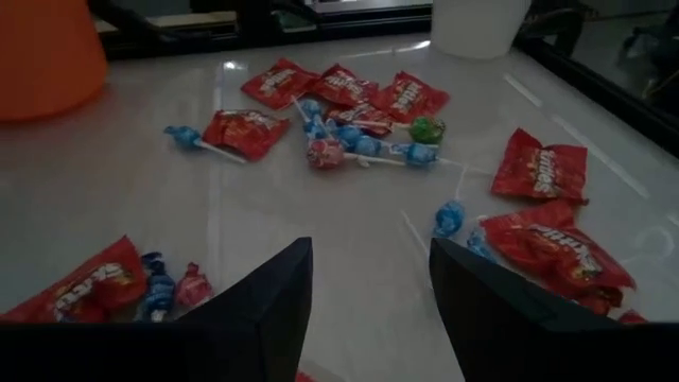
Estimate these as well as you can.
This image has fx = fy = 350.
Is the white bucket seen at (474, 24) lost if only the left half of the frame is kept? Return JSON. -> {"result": "yes"}
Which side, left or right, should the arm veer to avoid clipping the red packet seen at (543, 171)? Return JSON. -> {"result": "left"}
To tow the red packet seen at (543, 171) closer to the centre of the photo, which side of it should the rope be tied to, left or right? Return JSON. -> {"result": "left"}
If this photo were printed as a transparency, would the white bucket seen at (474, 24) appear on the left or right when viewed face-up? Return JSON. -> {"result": "right"}
